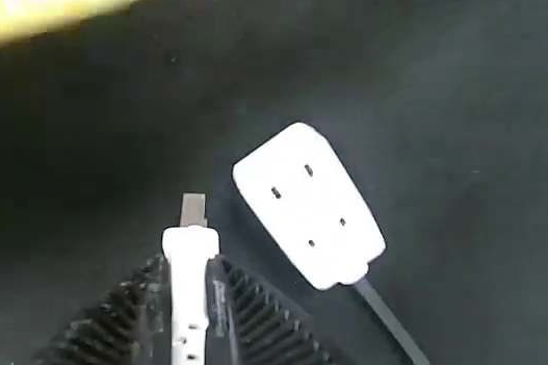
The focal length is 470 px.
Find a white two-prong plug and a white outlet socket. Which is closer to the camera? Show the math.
White two-prong plug: pixel (189, 310), depth ≈ 12.5 cm
White outlet socket: pixel (310, 205), depth ≈ 14.5 cm
Comparison: 12.5 < 14.5
Answer: white two-prong plug
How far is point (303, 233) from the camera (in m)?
0.15
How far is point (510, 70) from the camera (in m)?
0.15
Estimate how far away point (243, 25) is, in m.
0.14
